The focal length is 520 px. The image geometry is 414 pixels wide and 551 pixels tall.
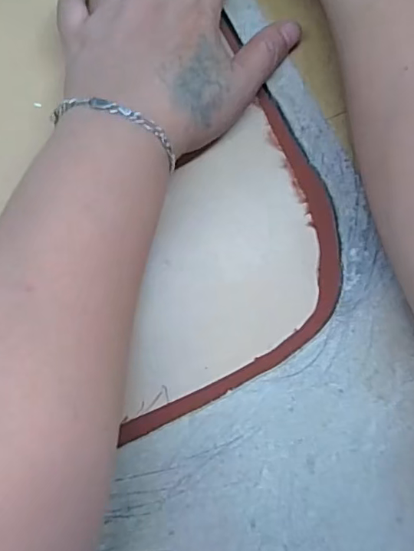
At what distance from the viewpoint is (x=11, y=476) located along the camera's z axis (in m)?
0.14

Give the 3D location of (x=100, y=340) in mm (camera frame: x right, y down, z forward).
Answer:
(-35, 21, 170)

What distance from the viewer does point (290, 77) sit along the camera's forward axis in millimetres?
267

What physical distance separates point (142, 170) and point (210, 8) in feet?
0.33

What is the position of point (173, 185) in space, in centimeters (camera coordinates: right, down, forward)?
(-1.6, -4.3, 24.3)

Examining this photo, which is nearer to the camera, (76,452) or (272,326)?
(76,452)

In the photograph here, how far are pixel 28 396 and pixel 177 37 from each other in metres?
0.17

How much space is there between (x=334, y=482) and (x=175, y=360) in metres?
0.08

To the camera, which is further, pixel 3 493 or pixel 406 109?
pixel 406 109

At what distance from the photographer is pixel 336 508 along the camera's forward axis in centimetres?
22.7

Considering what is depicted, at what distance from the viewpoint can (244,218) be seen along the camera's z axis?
25.1 cm

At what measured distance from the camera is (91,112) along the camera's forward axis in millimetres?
202

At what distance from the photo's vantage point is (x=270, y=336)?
0.24 meters

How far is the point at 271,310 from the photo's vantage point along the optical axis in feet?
0.80

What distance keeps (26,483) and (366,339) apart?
0.16 meters

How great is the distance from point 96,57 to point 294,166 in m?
0.11

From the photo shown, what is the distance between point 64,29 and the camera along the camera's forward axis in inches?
9.43

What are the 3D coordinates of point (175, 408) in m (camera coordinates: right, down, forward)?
(-0.014, 0.057, 0.229)

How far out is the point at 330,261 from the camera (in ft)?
0.82

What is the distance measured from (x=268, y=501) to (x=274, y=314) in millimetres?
78

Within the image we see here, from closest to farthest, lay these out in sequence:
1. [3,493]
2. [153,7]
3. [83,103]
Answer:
[3,493] → [83,103] → [153,7]

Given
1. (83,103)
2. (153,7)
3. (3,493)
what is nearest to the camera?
(3,493)

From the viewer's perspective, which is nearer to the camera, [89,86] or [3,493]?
[3,493]
